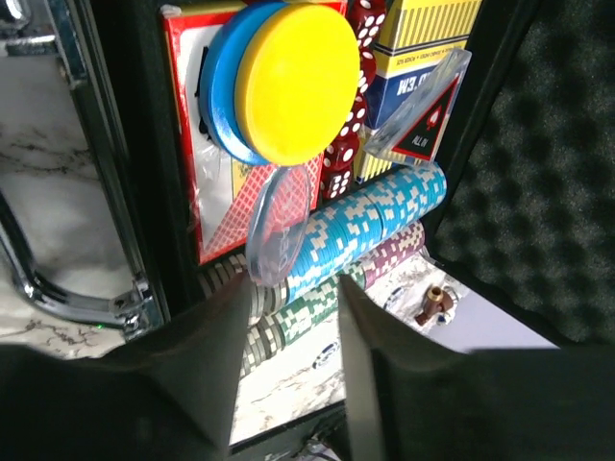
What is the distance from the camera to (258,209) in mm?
131

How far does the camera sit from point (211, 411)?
8.8 centimetres

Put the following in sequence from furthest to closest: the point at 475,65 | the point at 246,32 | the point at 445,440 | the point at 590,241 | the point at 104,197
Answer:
the point at 590,241 > the point at 475,65 > the point at 104,197 > the point at 246,32 > the point at 445,440

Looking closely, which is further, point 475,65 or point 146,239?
point 475,65

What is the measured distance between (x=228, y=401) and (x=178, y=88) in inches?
3.47

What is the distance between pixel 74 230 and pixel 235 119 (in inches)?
3.00

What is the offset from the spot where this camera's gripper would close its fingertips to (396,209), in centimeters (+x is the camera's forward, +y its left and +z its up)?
(6.9, -5.6, 3.3)

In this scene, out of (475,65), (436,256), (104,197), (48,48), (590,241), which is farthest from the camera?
(436,256)

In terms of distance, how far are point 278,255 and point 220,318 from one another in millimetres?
54

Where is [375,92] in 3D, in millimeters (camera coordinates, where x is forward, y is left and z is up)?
(171, -30, 65)

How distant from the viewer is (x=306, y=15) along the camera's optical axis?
104 mm

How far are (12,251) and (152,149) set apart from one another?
6.5 cm

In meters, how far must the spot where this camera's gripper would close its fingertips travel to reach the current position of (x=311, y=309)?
0.071

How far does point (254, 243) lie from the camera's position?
132 millimetres

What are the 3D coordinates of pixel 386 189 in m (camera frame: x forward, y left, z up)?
(0.218, -0.044, 0.026)

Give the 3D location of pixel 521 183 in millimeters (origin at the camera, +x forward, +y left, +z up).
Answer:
(242, -137, 33)

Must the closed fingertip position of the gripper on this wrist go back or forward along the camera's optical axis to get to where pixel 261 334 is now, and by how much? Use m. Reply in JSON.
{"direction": "forward", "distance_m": 0.047}

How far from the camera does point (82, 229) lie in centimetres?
13.8

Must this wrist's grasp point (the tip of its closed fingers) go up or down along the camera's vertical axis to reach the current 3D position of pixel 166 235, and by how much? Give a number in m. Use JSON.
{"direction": "up", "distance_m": 0.019}

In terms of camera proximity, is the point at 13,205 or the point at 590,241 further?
the point at 590,241

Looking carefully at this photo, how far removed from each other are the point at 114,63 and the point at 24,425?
75 millimetres

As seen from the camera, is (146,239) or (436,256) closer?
(146,239)

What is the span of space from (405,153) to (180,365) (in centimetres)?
16.5

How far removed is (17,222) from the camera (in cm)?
11.5

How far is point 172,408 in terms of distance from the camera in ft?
0.210

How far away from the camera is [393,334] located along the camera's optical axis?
0.085m

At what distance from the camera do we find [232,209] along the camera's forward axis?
0.477 ft
